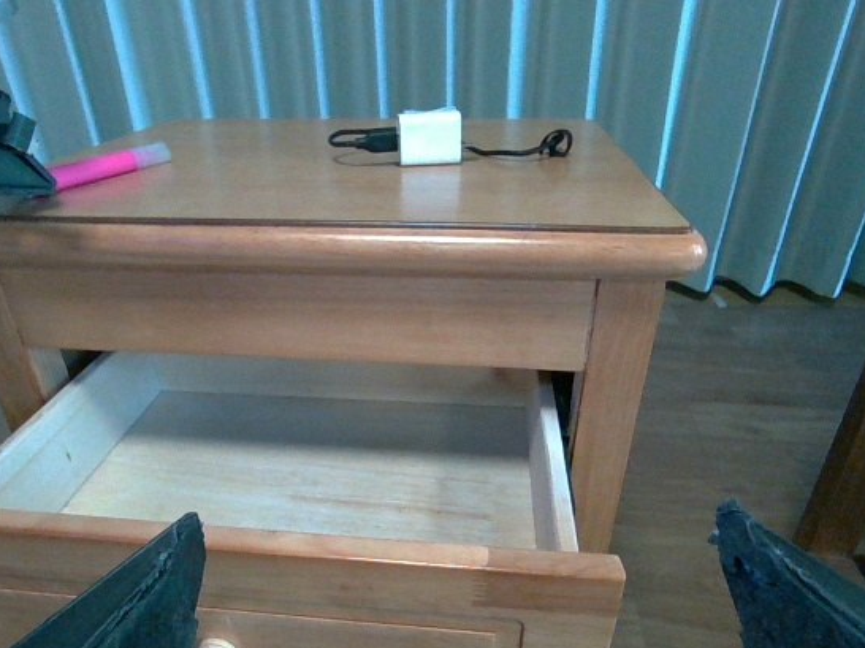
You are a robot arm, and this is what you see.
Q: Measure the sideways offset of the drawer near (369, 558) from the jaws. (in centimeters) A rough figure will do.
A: 2 centimeters to the left
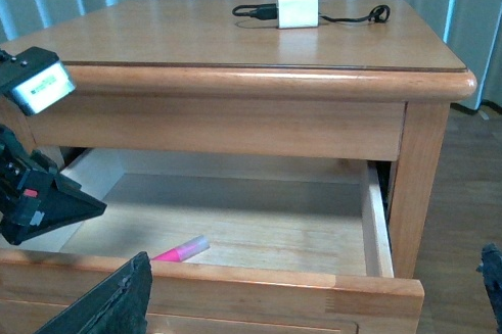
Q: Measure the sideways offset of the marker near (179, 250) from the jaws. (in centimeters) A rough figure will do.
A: 11 centimeters to the left
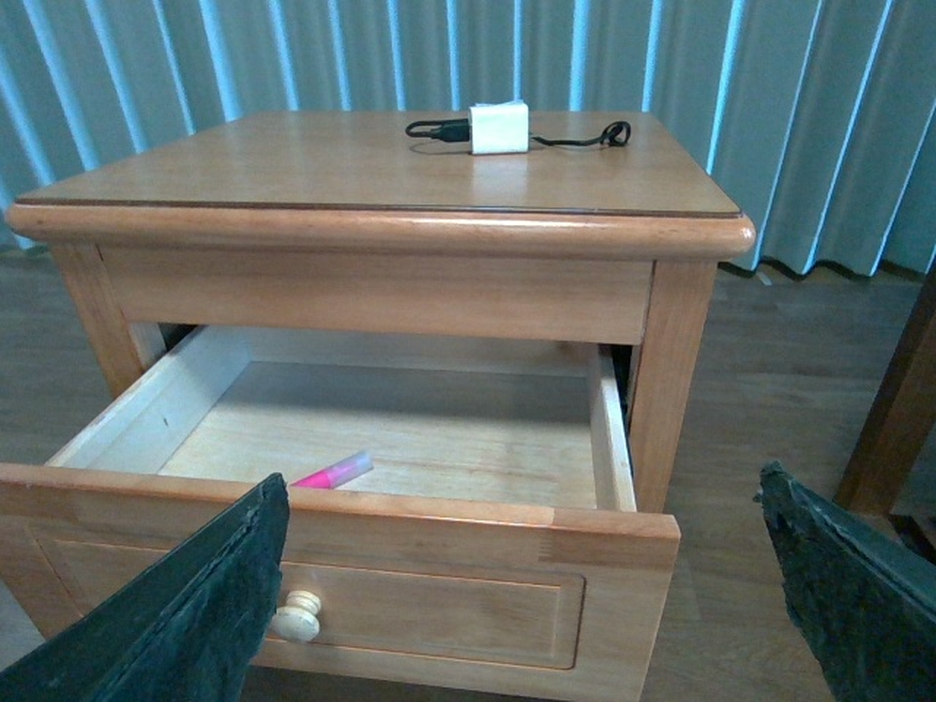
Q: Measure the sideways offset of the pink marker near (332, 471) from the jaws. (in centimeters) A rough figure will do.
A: 11 centimeters to the left
